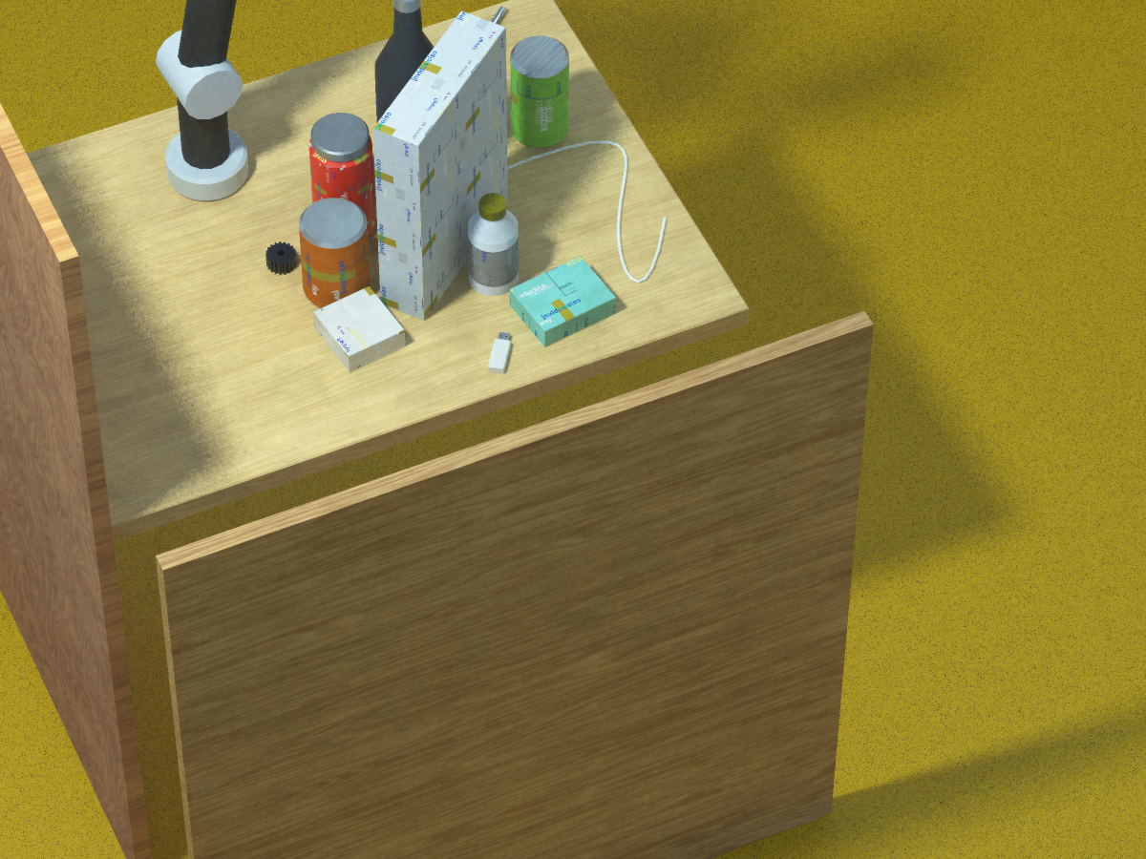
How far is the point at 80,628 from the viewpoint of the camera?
5.001 meters

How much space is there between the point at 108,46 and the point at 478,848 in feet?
5.089

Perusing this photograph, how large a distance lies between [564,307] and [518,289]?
0.189 feet

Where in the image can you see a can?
(540, 92)

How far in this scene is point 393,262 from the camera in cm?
486.5

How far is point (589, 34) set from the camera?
20.025ft

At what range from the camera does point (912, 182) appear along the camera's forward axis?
19.462 ft

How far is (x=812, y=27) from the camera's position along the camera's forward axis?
20.062ft

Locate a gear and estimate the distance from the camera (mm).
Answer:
[281, 258], 4949 mm

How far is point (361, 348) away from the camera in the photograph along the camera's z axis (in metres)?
4.852

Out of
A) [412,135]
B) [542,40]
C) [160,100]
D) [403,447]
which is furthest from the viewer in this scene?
[160,100]

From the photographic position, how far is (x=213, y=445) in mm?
4802

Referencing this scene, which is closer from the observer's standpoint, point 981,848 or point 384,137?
point 384,137

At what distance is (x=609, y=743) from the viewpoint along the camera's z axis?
4.972 m

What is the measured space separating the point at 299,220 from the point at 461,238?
0.611 feet

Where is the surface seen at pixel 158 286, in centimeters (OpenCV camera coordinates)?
(-45.8, -15.8, 494.5)

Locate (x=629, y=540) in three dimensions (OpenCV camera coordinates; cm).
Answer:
(6.0, 11.7, 470.2)

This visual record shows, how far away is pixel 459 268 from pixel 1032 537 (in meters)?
0.965

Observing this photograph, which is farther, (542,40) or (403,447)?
(403,447)
